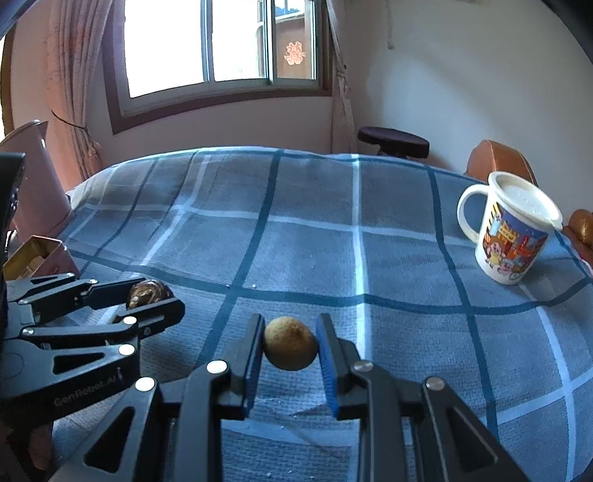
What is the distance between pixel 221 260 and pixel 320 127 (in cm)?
216.1

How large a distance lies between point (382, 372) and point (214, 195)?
0.918ft

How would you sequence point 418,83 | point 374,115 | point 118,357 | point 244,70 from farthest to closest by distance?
1. point 374,115
2. point 418,83
3. point 244,70
4. point 118,357

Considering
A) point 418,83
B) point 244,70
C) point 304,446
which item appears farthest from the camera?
point 418,83

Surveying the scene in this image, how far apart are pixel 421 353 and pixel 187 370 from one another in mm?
161

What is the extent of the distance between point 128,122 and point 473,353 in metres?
1.345

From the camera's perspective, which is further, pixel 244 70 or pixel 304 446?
pixel 244 70

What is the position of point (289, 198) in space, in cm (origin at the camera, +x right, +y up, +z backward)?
(-0.8, 5.1, -28.4)

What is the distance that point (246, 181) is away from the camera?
29.7 centimetres

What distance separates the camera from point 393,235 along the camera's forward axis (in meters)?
0.249

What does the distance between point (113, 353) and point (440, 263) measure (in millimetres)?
271

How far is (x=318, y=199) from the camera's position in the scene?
281mm

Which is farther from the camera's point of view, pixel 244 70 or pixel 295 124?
pixel 295 124

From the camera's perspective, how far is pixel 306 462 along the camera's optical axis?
86 millimetres

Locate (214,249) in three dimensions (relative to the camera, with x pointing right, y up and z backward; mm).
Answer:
(-82, -8, -232)

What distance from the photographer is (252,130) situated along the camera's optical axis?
1.498m

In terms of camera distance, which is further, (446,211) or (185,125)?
(185,125)

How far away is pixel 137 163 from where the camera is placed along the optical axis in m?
0.341

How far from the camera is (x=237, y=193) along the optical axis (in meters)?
0.291

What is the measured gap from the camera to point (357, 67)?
1925 mm

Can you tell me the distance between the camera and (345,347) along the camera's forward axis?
3.64 inches

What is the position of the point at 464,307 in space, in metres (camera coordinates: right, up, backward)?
(0.151, -0.056, -0.170)

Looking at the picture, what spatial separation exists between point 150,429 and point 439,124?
8.166ft
